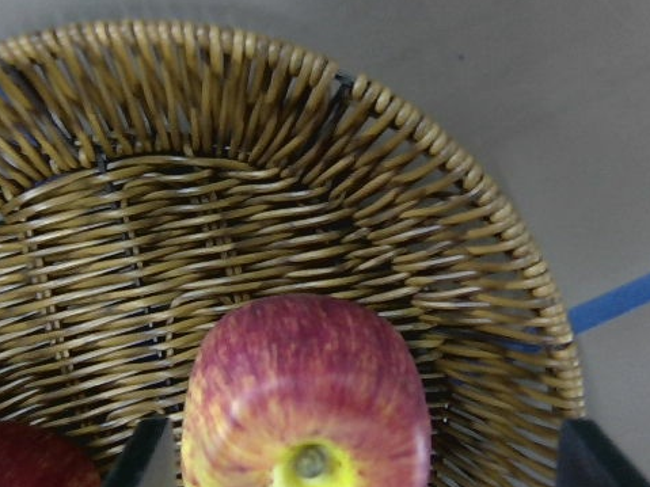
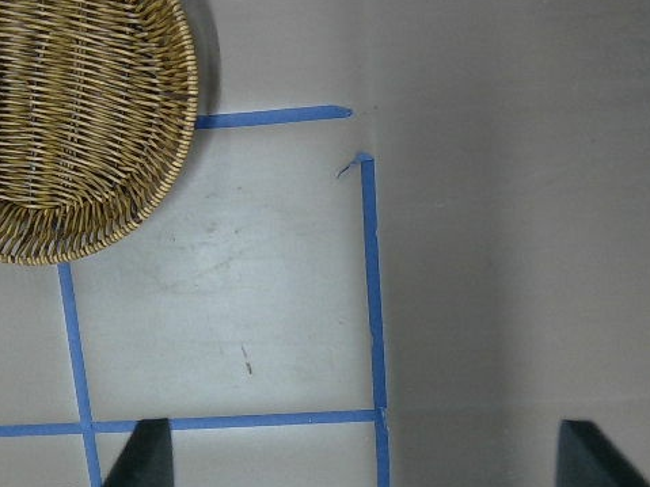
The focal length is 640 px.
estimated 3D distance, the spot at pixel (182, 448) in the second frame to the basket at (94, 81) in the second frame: 29.7 centimeters
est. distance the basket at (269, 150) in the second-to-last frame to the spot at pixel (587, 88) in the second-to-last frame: 11.0 centimeters
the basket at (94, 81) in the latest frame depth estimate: 45.2 centimeters
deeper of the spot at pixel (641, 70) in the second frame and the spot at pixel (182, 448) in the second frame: the spot at pixel (182, 448) in the second frame
